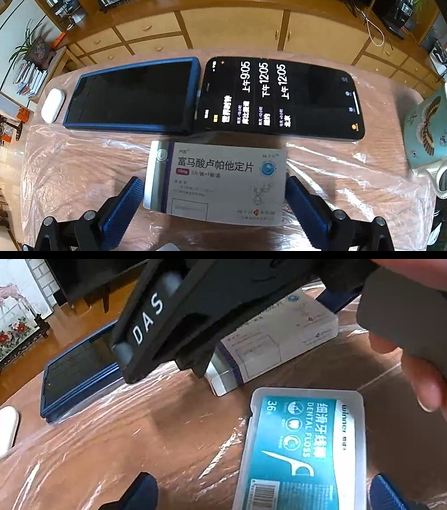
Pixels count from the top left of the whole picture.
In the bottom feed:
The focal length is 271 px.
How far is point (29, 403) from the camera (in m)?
0.193
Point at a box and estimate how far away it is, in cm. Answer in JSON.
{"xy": [277, 337], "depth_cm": 16.6}
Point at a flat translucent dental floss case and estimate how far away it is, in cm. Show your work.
Location: (298, 476)
Edge pixels: (239, 474), (365, 479)
Apparent size = sqrt((365 - 239)^2 + (479 - 474)^2) = 126 px
Physical size ≈ 5.2 cm
Depth = focal length * physical size / apparent size = 271 * 5.2 / 126 = 11.2 cm
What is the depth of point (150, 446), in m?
0.152
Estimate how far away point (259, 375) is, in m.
0.169
